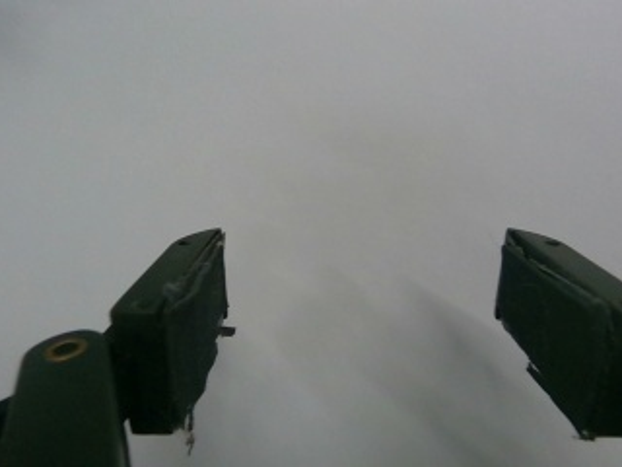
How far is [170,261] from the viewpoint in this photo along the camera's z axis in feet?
0.262

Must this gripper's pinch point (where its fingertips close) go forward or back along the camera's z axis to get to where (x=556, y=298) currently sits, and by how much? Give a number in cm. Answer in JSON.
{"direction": "back", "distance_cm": 3.9}

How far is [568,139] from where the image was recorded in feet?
0.508

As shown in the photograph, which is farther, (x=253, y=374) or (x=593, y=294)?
(x=253, y=374)

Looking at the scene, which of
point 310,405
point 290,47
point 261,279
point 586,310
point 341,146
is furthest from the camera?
point 290,47

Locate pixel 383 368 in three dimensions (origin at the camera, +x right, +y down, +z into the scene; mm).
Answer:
(20, 38, 117)

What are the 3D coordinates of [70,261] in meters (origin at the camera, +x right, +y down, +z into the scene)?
(-0.081, 0.010, 0.146)

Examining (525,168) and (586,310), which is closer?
(586,310)

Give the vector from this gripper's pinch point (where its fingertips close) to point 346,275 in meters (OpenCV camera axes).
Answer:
(-0.001, 0.007, 0.021)

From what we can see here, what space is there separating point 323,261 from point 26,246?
0.105 metres

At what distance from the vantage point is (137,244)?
148mm

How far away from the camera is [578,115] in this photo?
161 millimetres

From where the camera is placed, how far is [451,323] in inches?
4.80

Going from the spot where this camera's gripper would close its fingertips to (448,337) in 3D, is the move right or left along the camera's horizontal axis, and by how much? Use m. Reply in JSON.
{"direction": "right", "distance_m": 0.027}

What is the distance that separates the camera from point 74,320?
0.134 m

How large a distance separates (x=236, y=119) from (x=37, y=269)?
91 millimetres

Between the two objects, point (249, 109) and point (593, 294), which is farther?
point (249, 109)

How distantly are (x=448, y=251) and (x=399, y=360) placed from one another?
0.039m

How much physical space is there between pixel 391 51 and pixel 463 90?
0.040m

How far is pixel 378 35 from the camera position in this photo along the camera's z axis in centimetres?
20.1

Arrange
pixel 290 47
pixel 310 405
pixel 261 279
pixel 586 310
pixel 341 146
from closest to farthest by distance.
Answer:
pixel 586 310, pixel 310 405, pixel 261 279, pixel 341 146, pixel 290 47

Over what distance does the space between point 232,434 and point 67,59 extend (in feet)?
0.635

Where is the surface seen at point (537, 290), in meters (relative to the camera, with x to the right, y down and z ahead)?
(0.043, 0.011, 0.079)

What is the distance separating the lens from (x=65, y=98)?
19.2cm

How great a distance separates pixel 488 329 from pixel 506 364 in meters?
0.010

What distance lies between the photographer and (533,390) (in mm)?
110

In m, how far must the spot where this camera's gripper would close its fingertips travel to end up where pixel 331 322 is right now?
0.025
